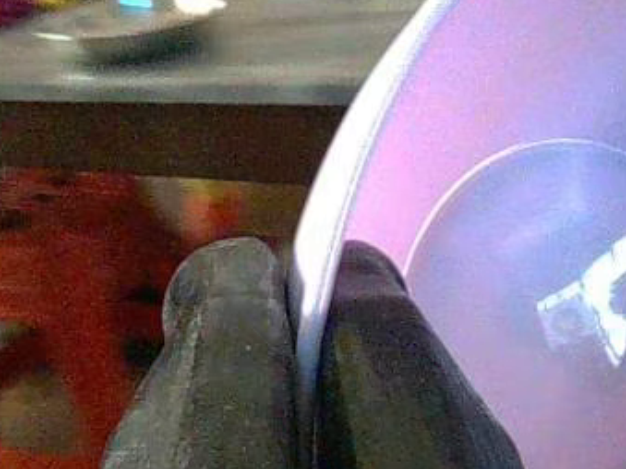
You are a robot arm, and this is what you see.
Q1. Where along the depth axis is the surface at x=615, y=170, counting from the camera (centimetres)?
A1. 14.1 cm

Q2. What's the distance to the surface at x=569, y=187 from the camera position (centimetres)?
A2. 13.8 cm

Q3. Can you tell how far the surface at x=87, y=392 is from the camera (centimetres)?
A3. 93.6 cm

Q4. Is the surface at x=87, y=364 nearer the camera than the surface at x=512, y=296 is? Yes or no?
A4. no

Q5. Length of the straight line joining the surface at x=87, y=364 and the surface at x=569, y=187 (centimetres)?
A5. 86.7 cm

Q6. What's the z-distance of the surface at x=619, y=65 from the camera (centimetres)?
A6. 13.2 cm

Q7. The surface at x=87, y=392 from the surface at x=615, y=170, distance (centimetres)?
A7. 89.2 cm

